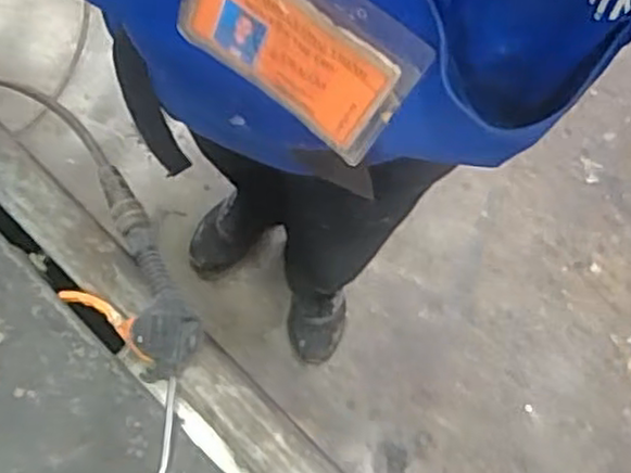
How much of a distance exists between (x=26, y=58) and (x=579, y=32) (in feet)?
4.37

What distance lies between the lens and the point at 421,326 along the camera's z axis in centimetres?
135.2

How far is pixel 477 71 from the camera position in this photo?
27.4 cm

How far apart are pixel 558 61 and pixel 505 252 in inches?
46.07

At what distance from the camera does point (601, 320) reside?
1396 millimetres

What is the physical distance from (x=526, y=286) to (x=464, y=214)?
0.553 feet

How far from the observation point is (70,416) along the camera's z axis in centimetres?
58.8

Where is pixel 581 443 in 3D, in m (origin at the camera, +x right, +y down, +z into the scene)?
(0.450, 0.348, 1.332)

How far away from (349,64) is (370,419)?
109.5 centimetres

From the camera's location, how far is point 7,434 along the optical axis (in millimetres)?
582

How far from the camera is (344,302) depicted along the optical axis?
51.35 inches

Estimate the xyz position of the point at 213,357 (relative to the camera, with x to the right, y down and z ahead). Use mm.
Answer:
(-84, 96, 606)

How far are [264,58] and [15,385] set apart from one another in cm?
40.1

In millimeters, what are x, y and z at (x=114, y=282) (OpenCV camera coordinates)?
(-166, 36, 609)

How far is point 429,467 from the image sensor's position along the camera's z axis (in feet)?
4.25

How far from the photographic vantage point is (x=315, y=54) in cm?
28.9

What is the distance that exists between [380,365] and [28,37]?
2.931ft

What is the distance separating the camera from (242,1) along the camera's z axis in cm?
29.1
